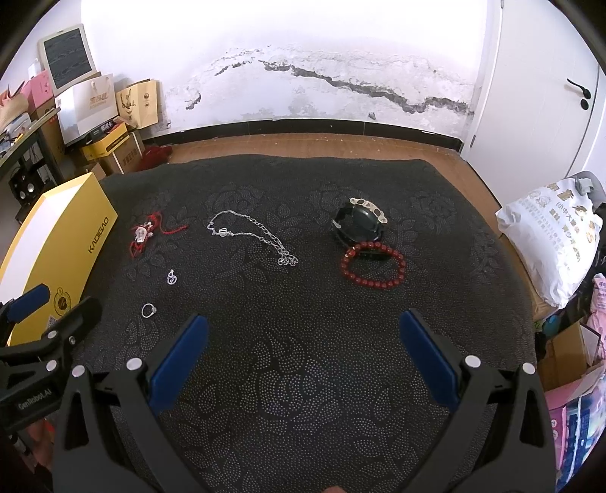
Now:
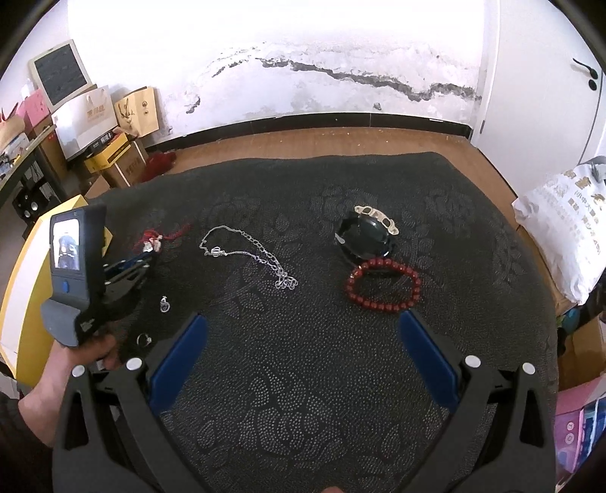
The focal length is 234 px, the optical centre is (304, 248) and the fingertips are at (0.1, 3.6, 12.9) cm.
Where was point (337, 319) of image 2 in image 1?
[332, 292]
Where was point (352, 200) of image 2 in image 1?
[346, 195]
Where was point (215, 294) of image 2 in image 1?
[221, 269]
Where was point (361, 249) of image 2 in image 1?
[354, 234]
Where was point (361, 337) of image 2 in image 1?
[353, 308]
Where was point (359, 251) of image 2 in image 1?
[352, 235]
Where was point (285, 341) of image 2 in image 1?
[286, 309]
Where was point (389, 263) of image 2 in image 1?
[379, 245]
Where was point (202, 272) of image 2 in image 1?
[208, 249]
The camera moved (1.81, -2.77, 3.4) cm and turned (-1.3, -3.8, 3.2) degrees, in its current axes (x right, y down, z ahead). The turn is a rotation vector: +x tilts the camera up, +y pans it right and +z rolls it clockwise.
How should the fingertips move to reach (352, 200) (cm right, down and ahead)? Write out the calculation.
Same point in image 1: (346, 195)
Lens distortion: small
Corrected for the turn = (346, 195) rotated by (1.3, 3.8, -3.2) degrees = (359, 186)
Parallax in y = 186 - 200 = -14 px
Pixels from centre = 186 - 248 = -62 px
Depth = (focal length × move down - pixels from centre × move ahead) / parallax = (234 × (-2.77) - (-62) × 3.4) / (-14) = (-648.18 - (-210.8)) / (-14) = -437.38 / (-14) = 31.2 cm
Right of the camera ≈ 6.6 cm
Down from the camera ≈ -6.6 cm
From the fingertips = (right, down, depth) - fingertips = (6.6, -6.6, 31.2) - (0.1, 3.6, 12.9) = (6.5, -10.2, 18.3) cm
If I closed now, would that point be between the fingertips? no
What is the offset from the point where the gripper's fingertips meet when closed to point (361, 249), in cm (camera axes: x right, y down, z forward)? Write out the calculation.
Same point in image 1: (354, 234)
Lens distortion: small
Corrected for the turn = (354, 234) rotated by (1.3, 3.8, -3.2) degrees = (370, 225)
Parallax in y = 225 - 249 = -24 px
Pixels from centre = 225 - 248 = -23 px
Depth = (focal length × move down - pixels from centre × move ahead) / parallax = (234 × (-2.77) - (-23) × 3.4) / (-24) = (-648.18 - (-78.2)) / (-24) = -569.98 / (-24) = 23.7 cm
Right of the camera = (x - centre x) × depth / focal length = (361 - 304) × 23.7 / 234 = 5.8 cm
Down from the camera = (y - centre y) × depth / focal length = (249 - 248) × 23.7 / 234 = 0.1 cm
From the fingertips = (right, down, depth) - fingertips = (5.8, 0.1, 23.7) - (0.1, 3.6, 12.9) = (5.7, -3.5, 10.8) cm
If I closed now, would that point be between the fingertips? no
